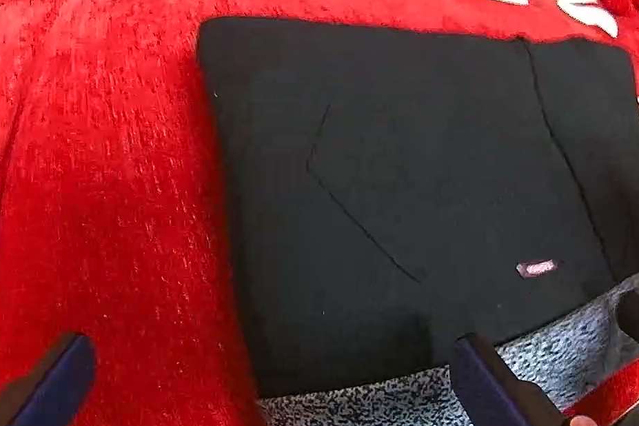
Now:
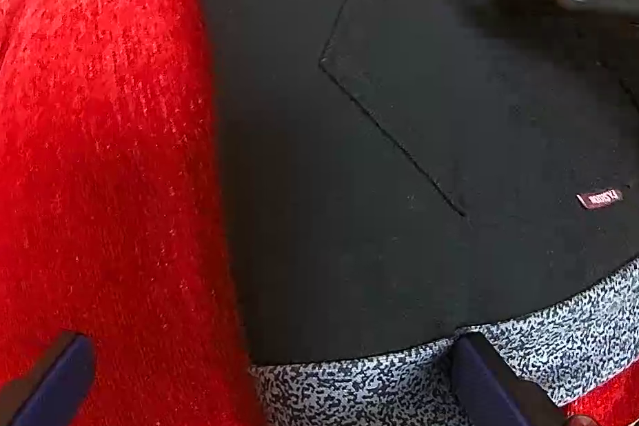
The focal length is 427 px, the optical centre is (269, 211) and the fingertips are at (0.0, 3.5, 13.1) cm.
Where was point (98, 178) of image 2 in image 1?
[121, 251]
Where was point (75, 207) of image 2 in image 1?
[101, 274]
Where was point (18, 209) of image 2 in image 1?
[46, 270]
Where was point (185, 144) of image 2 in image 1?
[194, 222]
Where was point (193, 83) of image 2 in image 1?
[200, 168]
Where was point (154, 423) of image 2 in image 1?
out of view
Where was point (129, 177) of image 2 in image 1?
[149, 250]
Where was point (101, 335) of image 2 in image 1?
[125, 378]
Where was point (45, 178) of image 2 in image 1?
[71, 245]
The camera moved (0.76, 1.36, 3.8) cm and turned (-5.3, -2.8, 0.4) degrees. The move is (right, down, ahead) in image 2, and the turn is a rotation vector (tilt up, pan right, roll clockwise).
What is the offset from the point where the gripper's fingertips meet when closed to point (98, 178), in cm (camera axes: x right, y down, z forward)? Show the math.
Same point in image 1: (121, 251)
Lens distortion: small
With the camera's turn undone = (121, 251) rotated by (5.3, 2.8, -0.4) degrees = (145, 212)
Disparity in x = 145 - 98 = 47 px
Pixels from centre = 145 - 269 = -124 px
Depth = (focal length * move right - pixels from centre * move ahead) / disparity = (427 * 0.76 - (-124) * 3.8) / 47 = (324.52 - (-471.2)) / 47 = 795.72 / 47 = 16.9 cm
Right of the camera: about -7.2 cm
Down from the camera: about -1.4 cm
Offset = (right, down, depth) - fingertips = (-7.2, -1.4, 16.9) - (0.0, 3.5, 13.1) = (-7.2, -4.9, 3.8) cm
Would the fingertips close on that exact spot? no
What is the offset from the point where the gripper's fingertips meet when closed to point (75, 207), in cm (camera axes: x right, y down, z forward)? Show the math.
Same point in image 1: (101, 274)
Lens distortion: large, but it mostly cancels out here
With the camera's turn undone = (101, 274) rotated by (5.3, 2.8, -0.4) degrees = (126, 234)
Disparity in x = 126 - 75 = 51 px
Pixels from centre = 126 - 269 = -143 px
Depth = (focal length * move right - pixels from centre * move ahead) / disparity = (427 * 0.76 - (-143) * 3.8) / 51 = (324.52 - (-543.4)) / 51 = 867.92 / 51 = 17.0 cm
Right of the camera: about -8.3 cm
Down from the camera: about -0.1 cm
Offset = (right, down, depth) - fingertips = (-8.3, -0.1, 17.0) - (0.0, 3.5, 13.1) = (-8.3, -3.6, 3.9) cm
Would the fingertips close on that exact spot? no
